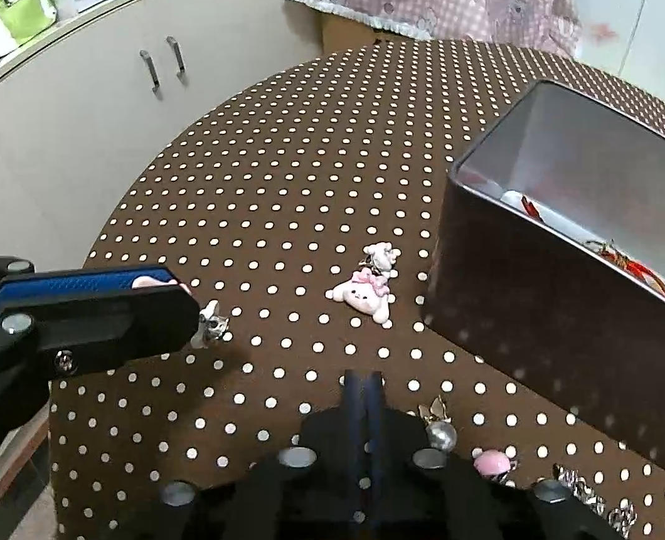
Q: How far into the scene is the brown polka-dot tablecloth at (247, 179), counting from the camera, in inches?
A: Roughly 8.3 in
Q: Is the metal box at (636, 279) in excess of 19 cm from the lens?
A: No
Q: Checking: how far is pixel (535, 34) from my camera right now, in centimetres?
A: Roughly 92.0 cm
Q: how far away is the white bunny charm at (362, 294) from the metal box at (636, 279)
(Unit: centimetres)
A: Roughly 10.3 cm
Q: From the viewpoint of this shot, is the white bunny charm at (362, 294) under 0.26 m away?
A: Yes
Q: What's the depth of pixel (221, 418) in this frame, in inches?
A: Roughly 5.1 in
